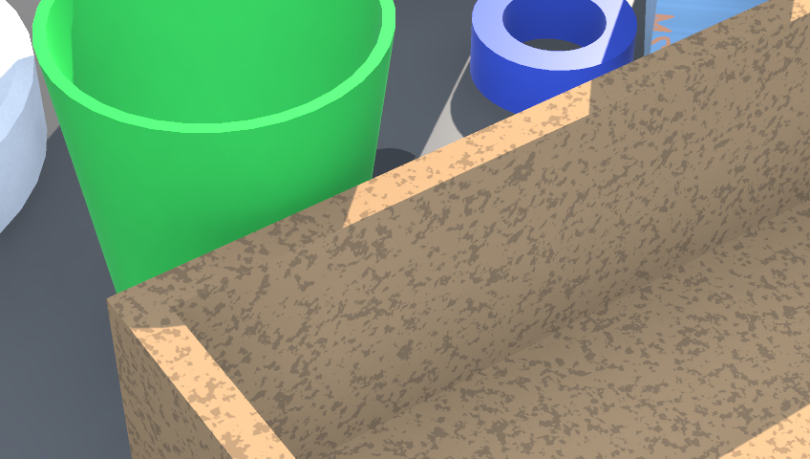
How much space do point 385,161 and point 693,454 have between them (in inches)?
5.24

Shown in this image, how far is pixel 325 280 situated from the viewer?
374 millimetres

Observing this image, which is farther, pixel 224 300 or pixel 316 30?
pixel 316 30

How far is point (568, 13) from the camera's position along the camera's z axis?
53.5 centimetres

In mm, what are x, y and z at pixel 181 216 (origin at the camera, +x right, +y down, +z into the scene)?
(-49, -3, 371)

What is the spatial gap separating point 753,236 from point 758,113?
0.04 m

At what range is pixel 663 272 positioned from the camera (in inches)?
18.04

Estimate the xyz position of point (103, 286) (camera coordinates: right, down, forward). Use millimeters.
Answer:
(-82, 15, 459)

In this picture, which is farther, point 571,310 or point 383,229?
point 571,310

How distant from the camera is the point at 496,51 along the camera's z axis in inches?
19.93

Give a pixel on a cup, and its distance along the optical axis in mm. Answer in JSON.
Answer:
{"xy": [211, 76], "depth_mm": 431}

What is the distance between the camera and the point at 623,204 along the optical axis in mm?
427

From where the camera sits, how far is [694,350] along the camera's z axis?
1.441ft

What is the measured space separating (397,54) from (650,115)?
14.2 cm

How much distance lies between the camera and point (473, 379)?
0.43 m

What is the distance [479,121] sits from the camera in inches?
20.15

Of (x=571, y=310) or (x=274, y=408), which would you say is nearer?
(x=274, y=408)

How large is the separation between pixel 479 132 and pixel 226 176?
0.06 metres
